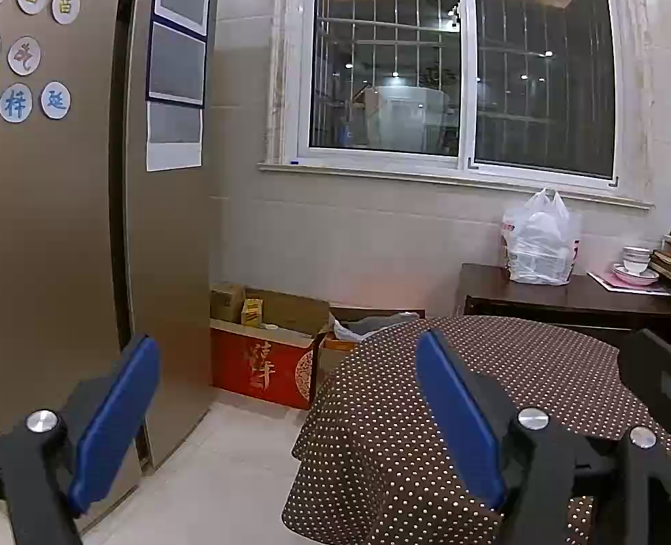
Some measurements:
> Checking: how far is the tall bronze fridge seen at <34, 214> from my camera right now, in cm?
63.2 cm
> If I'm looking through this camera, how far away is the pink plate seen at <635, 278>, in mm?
1234 mm
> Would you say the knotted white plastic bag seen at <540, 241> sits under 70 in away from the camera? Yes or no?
Yes
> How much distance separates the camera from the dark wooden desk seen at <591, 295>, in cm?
117.3 cm
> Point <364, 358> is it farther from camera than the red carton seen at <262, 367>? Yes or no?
No
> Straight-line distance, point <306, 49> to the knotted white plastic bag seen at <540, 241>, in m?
1.161 m
